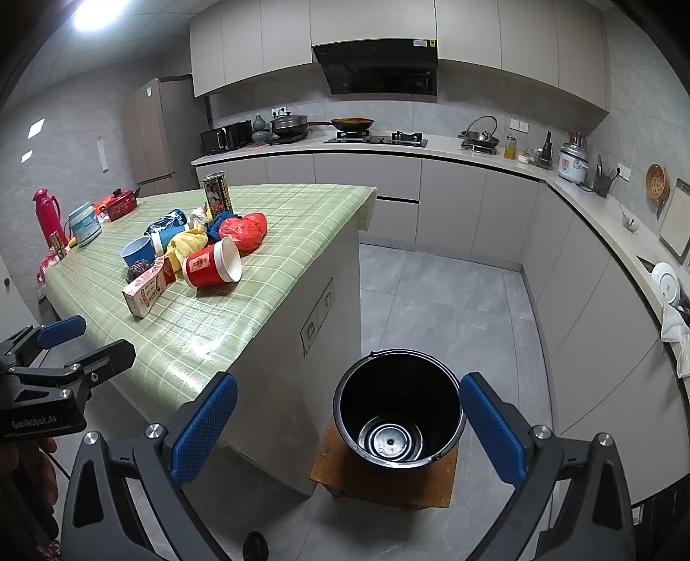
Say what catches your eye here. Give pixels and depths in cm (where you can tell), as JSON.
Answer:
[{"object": "black bucket", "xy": [399, 414], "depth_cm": 63.3}, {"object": "low wooden stool", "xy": [388, 483], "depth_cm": 51.6}, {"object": "red flask", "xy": [48, 216]}]

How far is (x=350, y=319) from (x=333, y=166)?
4.265ft

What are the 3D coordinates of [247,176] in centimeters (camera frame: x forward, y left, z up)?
(196.7, 84.9, 103.2)

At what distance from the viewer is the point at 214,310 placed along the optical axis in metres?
0.344

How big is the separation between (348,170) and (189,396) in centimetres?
179.2

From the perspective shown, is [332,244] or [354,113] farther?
[354,113]

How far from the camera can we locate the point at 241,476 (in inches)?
33.96

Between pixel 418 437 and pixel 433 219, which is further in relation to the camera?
pixel 433 219

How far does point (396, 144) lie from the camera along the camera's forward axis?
1570mm

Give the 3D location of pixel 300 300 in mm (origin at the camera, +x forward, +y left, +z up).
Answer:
(490, 87, -4)

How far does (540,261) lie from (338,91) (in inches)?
79.11

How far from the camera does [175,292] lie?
0.381 meters

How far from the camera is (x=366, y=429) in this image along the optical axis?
2.023ft

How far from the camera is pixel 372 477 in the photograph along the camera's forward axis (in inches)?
20.97

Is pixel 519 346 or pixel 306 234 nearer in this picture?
pixel 306 234

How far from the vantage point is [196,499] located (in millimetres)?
748

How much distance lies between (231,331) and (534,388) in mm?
1418

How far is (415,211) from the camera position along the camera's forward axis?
1.776 meters
